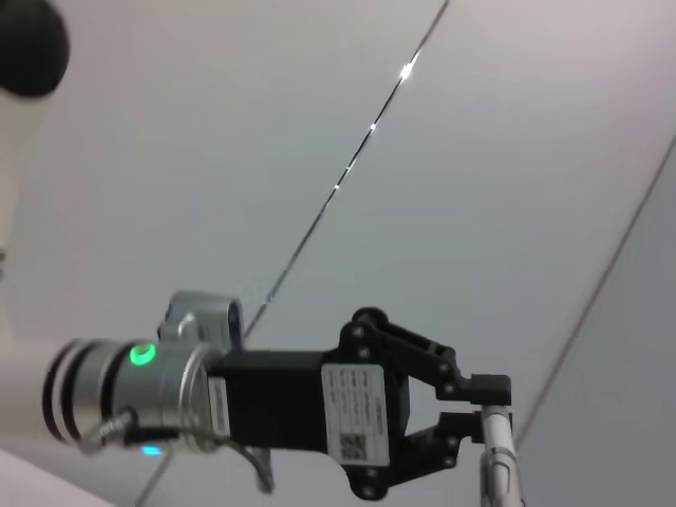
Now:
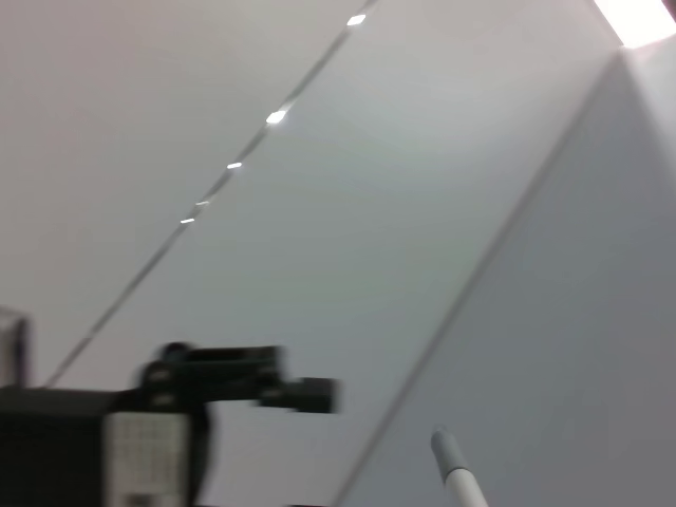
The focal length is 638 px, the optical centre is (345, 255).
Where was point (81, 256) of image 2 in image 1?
[242, 225]
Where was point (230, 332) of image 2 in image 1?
[379, 287]
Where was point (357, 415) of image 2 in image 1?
[510, 363]
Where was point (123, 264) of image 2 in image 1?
[278, 230]
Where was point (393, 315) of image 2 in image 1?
[541, 262]
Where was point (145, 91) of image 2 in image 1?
[283, 65]
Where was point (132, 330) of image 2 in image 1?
[291, 290]
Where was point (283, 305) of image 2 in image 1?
[428, 259]
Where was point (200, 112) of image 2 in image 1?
[335, 79]
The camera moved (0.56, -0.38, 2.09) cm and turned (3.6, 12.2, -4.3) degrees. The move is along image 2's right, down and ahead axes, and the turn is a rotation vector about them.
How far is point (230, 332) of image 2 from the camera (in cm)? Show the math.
In image 1: (379, 287)
Lens distortion: small
With the camera's turn undone = (379, 287) rotated by (-3.6, -12.2, 4.3) degrees = (238, 325)
Parallax in x = 238 - 230 = 8 px, too small to triangulate
Depth by eye ≈ 73.1 cm
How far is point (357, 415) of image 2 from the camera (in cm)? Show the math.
In image 1: (510, 363)
Lens distortion: small
With the camera's turn undone = (510, 363) rotated by (-3.6, -12.2, 4.3) degrees = (362, 408)
Parallax in y = 408 - 415 = -7 px, too small to triangulate
Depth by eye ≈ 79.8 cm
